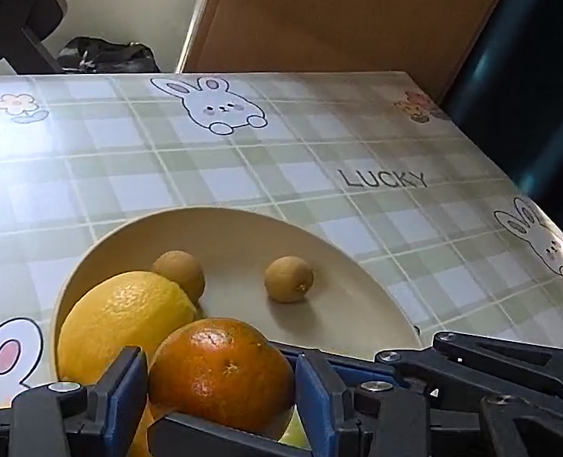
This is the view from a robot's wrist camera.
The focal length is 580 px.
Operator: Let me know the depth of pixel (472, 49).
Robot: 26.0 inches
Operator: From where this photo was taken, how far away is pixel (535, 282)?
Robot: 17.5 inches
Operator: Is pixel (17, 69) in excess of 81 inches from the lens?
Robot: No
